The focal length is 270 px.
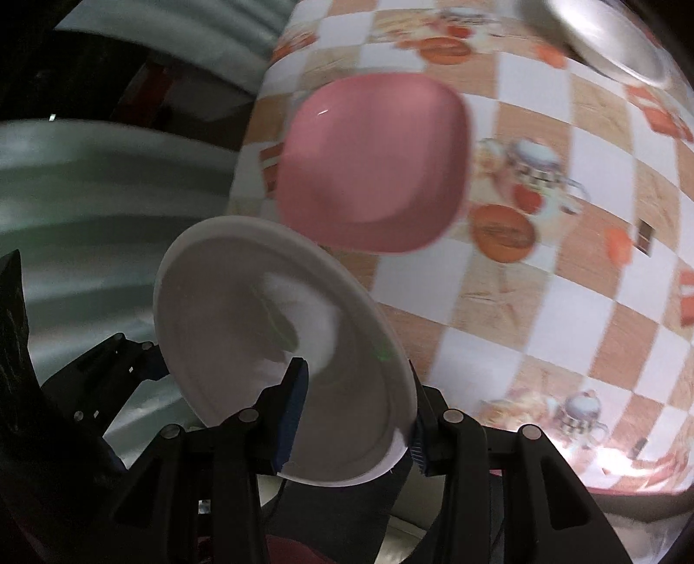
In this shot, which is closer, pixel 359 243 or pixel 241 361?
pixel 241 361

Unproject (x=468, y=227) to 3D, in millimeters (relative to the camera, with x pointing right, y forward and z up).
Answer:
(96, 196, 56)

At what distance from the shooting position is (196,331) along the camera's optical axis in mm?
129

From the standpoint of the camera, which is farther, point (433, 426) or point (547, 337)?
point (547, 337)

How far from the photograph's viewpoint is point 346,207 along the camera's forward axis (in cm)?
23.8

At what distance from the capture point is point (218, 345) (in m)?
0.139

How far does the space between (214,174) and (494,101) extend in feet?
1.959

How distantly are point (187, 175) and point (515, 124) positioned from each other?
60.4cm

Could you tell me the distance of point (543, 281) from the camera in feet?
0.573

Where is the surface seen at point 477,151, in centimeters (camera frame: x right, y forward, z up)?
(10.7, 18.2, 12.1)

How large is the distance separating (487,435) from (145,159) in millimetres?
619

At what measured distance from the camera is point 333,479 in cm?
11.2

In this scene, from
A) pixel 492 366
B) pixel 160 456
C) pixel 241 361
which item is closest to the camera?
pixel 160 456

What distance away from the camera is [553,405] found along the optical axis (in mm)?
176

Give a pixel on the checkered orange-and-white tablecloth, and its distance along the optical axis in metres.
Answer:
[542, 304], 0.177 metres

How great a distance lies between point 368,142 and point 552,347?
24.6cm

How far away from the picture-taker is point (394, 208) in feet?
0.724

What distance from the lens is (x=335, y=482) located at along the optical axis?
11.0cm
